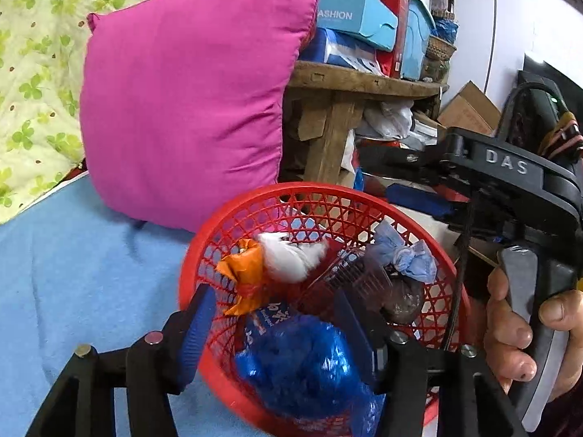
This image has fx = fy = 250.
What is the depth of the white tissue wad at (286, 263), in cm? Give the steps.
Actual span ≈ 3.7 cm
Opposite edges: (283, 282), (291, 243)
Span in the image = √((291 - 283)² + (282 - 243)²) = 40 px
Distance = focal length · actual span / span in the image = 250 · 3.7 / 40 = 23.1 cm
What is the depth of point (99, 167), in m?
0.317
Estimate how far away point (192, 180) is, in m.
0.269
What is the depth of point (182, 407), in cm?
19.2
